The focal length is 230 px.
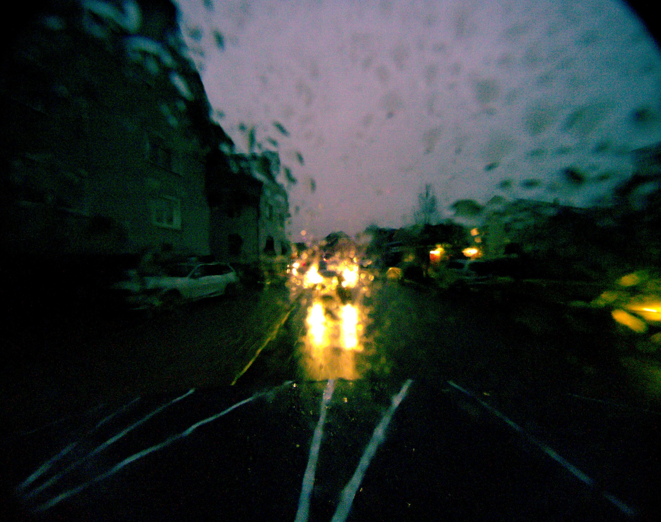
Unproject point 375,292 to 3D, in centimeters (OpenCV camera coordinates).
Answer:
(230, 153, 1232)

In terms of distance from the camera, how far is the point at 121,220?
24.3 ft

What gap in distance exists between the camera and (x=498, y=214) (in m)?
30.8

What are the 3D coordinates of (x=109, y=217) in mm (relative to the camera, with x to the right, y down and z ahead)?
(-6742, -1411, 7039)

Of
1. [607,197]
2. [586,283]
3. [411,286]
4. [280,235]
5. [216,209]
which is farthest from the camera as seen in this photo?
[280,235]

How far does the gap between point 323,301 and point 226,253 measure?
1052 cm

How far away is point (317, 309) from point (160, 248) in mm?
6374

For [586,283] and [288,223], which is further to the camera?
[288,223]

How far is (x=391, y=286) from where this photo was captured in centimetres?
1518

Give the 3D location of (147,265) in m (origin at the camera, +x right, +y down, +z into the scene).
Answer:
(-6.49, 0.08, 8.18)

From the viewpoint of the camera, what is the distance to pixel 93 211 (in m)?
6.64

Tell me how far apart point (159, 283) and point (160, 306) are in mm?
1050

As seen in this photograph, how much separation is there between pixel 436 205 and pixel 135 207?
15.7m

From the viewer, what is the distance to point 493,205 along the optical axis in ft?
103

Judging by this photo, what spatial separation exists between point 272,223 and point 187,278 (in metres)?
13.2

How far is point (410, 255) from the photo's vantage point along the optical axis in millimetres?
26785

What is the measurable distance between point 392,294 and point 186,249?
9.72 meters

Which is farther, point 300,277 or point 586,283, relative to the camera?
point 300,277

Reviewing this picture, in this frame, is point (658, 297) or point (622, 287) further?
point (622, 287)

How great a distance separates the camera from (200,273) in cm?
786

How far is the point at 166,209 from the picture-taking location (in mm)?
9325

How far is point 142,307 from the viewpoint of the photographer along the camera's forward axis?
19.6ft

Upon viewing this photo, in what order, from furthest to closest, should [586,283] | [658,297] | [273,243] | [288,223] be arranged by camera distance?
1. [288,223]
2. [273,243]
3. [586,283]
4. [658,297]
